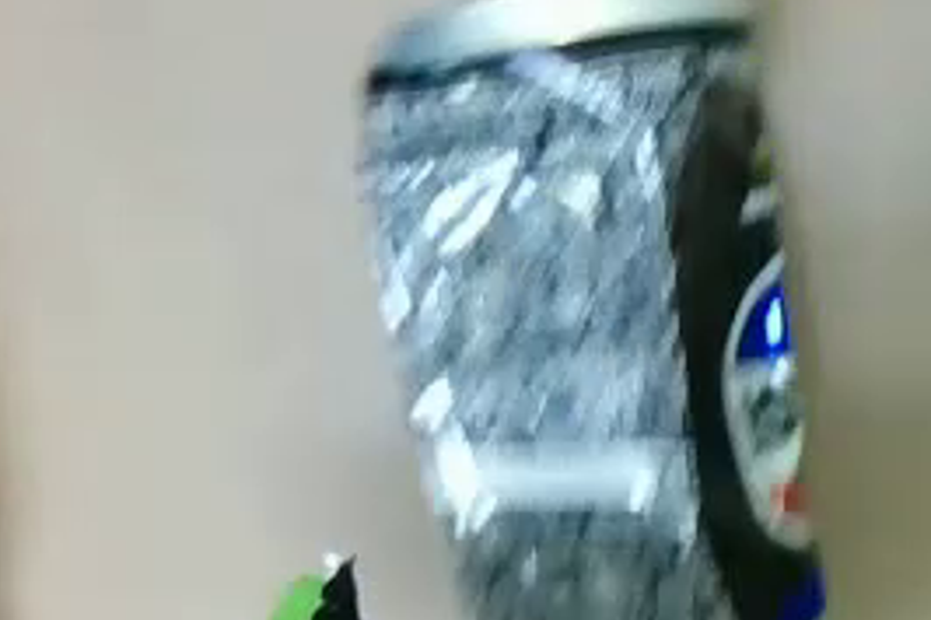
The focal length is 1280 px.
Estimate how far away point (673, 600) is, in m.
0.15
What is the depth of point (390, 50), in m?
0.15
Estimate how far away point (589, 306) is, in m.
0.15
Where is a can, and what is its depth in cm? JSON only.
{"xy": [568, 169], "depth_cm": 14.7}
